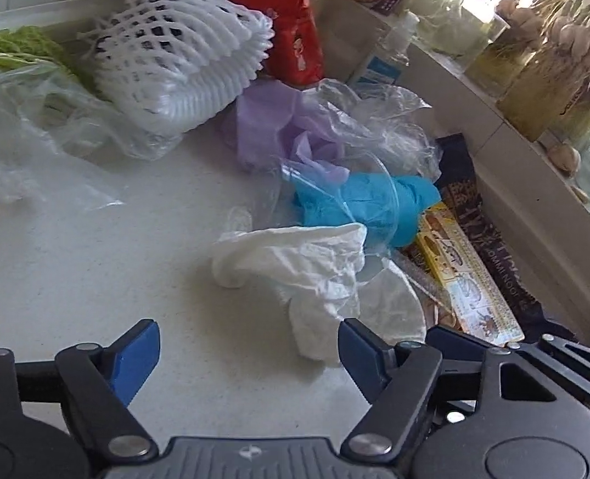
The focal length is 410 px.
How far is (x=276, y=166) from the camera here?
9.86 inches

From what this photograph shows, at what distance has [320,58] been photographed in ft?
0.911

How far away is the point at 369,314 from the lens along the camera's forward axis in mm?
195

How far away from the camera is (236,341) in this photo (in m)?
0.181

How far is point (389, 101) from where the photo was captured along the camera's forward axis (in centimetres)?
27.6

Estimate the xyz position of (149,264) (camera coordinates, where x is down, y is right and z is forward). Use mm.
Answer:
(12, -68, 183)

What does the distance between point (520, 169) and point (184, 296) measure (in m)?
0.316

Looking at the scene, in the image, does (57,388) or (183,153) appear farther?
(183,153)

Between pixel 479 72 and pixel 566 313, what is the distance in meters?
0.251

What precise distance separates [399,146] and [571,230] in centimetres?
21.4

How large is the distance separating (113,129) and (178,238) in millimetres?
67

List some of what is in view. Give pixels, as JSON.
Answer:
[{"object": "foam net", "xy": [174, 50]}]

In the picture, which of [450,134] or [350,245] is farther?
[450,134]

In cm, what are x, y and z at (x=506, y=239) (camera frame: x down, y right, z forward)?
(0.1, 20.6, 35.9)

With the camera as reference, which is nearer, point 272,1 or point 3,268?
point 3,268

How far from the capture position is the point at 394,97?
10.83 inches

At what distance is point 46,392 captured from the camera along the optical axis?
0.076m

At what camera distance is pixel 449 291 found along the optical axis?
0.817 feet
